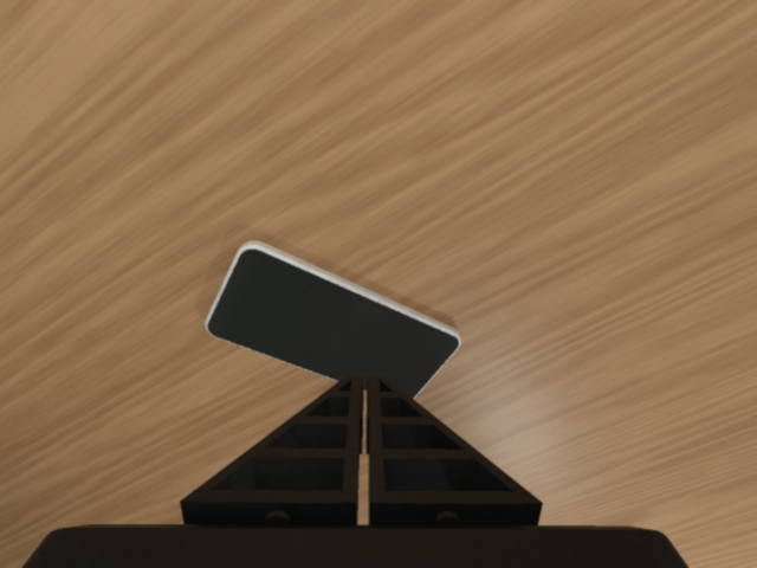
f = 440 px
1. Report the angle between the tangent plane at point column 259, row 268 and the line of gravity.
Roughly 90 deg
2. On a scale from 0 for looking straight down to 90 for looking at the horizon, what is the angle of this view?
Roughly 34 deg
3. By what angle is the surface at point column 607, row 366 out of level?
Roughly 0 deg
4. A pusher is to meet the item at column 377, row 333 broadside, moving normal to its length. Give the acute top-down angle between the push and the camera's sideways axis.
Roughly 55 deg
